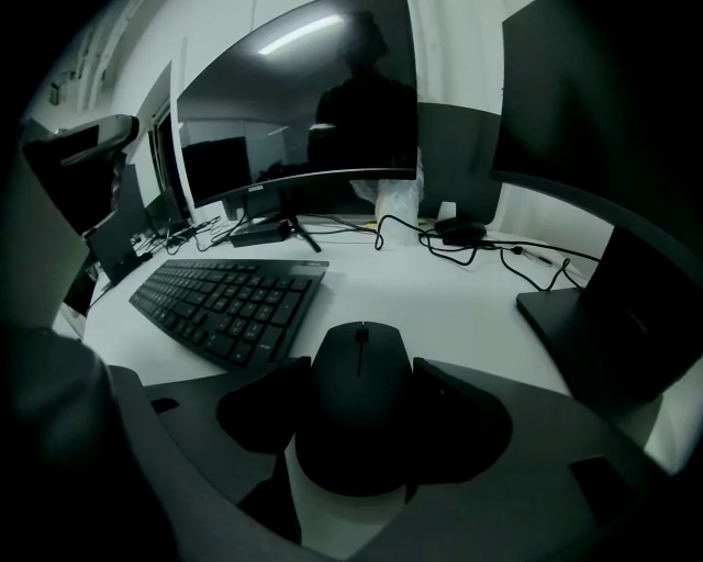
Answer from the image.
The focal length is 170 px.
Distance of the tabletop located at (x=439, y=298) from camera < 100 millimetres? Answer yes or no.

no

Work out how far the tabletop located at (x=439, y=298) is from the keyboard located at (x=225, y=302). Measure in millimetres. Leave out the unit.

221

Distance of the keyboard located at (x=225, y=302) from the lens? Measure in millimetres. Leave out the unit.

140

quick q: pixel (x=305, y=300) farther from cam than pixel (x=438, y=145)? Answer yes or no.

no

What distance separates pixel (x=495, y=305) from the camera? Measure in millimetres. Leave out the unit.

148

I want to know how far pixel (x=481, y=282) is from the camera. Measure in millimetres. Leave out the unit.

181

